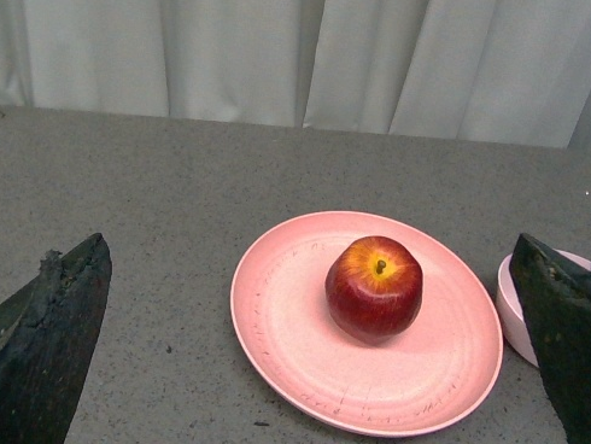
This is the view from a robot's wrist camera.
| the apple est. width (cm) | 8.1 |
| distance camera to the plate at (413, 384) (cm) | 37.7 |
